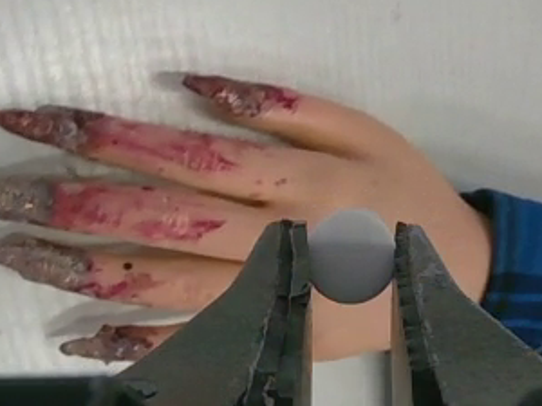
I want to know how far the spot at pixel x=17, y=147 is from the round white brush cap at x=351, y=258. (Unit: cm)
14.2 cm
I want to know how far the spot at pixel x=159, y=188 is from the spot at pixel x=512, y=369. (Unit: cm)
17.7 cm
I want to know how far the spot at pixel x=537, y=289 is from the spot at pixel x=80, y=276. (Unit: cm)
16.4 cm
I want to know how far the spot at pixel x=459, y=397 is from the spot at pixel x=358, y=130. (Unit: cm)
20.7 cm
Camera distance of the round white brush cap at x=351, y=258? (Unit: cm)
12.9 cm
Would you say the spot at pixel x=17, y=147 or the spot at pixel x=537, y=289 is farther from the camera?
the spot at pixel x=537, y=289
